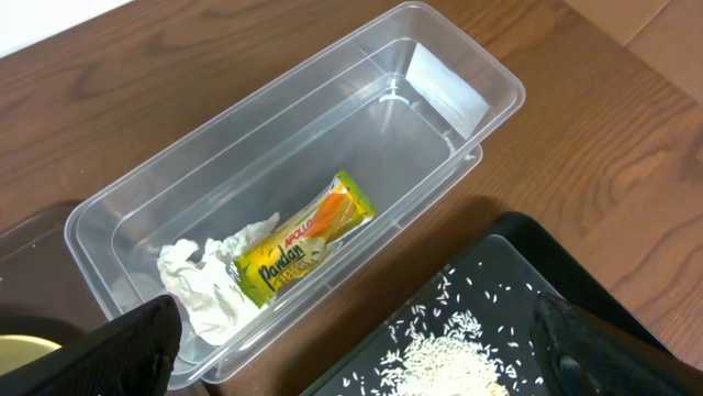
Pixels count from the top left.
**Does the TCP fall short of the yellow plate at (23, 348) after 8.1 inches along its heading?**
no

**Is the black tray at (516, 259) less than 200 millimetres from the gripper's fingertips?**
no

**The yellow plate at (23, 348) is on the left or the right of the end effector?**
left

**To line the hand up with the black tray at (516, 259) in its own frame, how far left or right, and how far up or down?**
right: 5.9 inches and down: 4.5 inches

